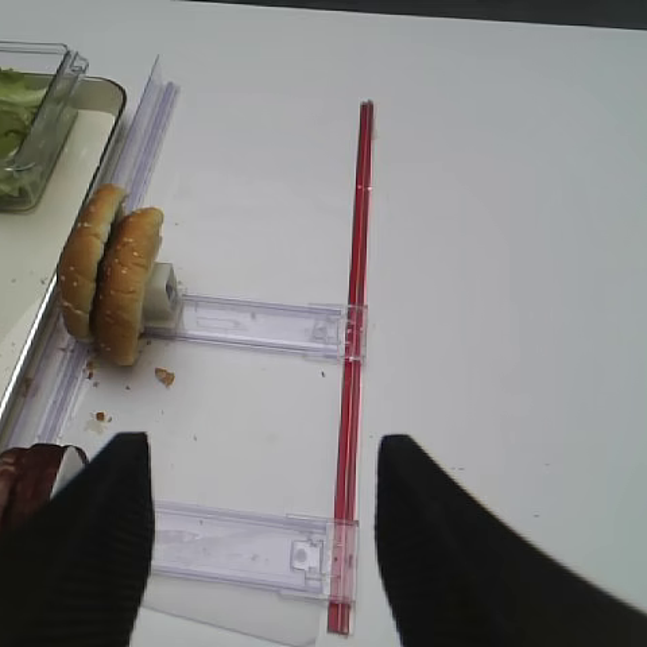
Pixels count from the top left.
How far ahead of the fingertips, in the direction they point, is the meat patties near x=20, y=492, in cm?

About 12.9 cm.

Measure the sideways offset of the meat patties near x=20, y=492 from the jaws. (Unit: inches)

4.1 in left to line up with the meat patties near x=20, y=492.

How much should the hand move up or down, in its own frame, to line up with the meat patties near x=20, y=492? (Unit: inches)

The gripper's vertical error to the meat patties near x=20, y=492, expressed in its own frame, is 4.4 in down.

